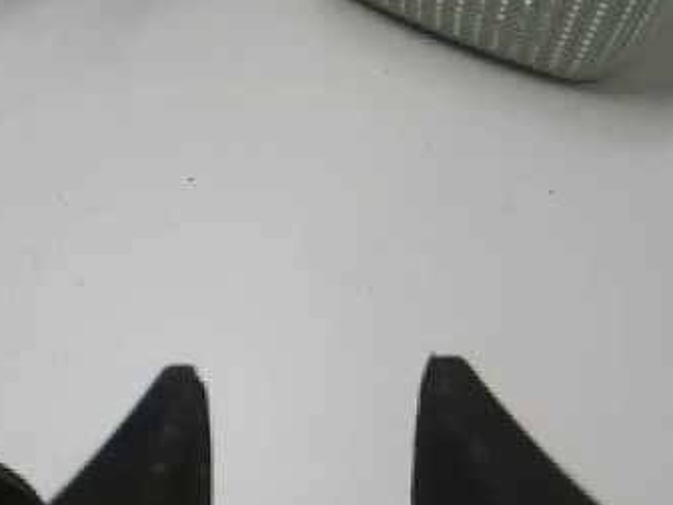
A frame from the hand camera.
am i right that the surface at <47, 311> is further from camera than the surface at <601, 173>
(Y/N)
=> N
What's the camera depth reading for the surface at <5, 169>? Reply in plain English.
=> The depth is 0.436m.
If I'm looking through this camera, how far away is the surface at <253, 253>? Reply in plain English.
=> 0.417m, roughly.
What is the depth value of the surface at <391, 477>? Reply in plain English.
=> 0.361m.
